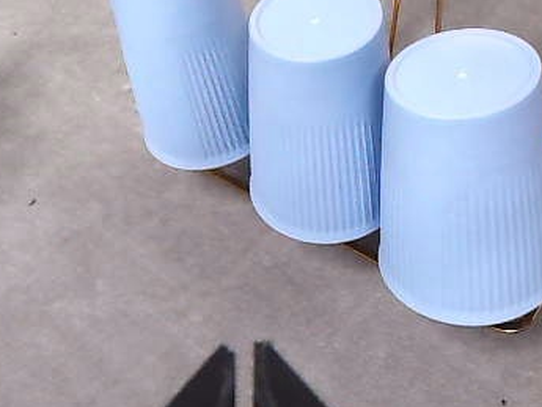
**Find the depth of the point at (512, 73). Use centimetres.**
26.5

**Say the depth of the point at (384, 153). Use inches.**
11.6

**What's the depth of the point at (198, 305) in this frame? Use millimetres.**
393

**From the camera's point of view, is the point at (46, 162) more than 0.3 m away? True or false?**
True.

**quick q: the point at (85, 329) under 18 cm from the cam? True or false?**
False.

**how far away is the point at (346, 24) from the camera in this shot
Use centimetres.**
29.2

